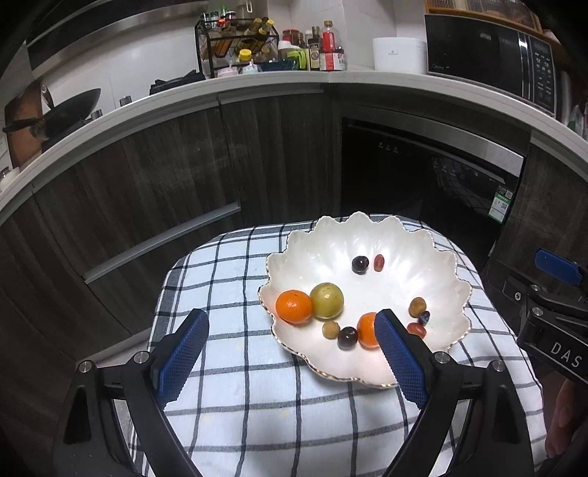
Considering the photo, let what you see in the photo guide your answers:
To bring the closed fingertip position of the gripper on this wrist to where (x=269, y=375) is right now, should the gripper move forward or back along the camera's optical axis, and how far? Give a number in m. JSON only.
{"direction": "forward", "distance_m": 0.117}

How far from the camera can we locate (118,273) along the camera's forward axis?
0.557 m

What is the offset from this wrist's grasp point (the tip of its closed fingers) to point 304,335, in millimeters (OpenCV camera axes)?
(16, 74, 141)

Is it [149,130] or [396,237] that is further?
[149,130]

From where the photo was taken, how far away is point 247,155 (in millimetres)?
628

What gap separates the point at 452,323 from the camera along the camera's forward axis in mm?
224

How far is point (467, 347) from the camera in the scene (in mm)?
228

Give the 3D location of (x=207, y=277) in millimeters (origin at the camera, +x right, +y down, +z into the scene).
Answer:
(-149, 50, 379)

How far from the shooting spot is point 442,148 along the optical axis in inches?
17.17

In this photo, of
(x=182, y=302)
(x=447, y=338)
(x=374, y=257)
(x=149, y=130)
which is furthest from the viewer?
(x=149, y=130)

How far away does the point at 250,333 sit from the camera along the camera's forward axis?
0.297 meters

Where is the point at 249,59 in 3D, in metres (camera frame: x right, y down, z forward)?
(-0.174, -0.789, 0.680)

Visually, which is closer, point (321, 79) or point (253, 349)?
point (253, 349)

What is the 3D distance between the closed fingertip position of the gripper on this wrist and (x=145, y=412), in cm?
9.9

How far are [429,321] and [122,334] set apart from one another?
977mm

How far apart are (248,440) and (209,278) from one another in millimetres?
273

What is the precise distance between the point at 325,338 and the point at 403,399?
0.436ft

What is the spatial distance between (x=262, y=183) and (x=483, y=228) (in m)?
0.674

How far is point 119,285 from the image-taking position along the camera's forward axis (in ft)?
1.890

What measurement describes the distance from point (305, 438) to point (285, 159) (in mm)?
730

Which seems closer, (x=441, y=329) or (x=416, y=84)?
(x=441, y=329)

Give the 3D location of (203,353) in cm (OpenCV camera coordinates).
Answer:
(-12.2, 14.4, 27.0)

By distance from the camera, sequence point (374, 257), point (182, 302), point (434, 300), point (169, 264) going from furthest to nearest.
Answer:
point (169, 264) > point (374, 257) > point (182, 302) > point (434, 300)

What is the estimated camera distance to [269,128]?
0.613 m

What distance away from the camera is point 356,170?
2.449ft

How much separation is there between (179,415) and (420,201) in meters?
0.730

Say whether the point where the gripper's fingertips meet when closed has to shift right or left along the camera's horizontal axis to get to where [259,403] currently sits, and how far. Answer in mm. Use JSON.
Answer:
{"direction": "left", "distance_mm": 37}
